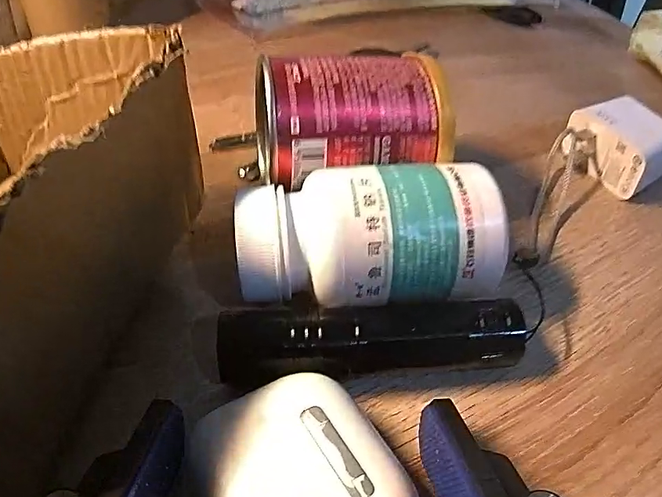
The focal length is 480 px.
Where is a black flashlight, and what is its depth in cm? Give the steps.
Pixel: (371, 340)
Edges: (375, 307), (380, 371)
Span in the image = sqrt((380 - 375)^2 + (371 - 307)^2) = 64 px
True span ≈ 1.8 cm
Distance from the camera = focal length * true span / span in the image = 480 * 1.8 / 64 = 13.5 cm
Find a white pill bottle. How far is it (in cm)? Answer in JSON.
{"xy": [371, 230], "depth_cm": 12.5}
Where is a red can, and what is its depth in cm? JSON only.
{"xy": [356, 113], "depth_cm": 14.4}
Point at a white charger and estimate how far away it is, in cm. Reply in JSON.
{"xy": [622, 144], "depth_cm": 18.1}
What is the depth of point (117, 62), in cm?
14.5
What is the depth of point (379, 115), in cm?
14.5
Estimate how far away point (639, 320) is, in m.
0.149
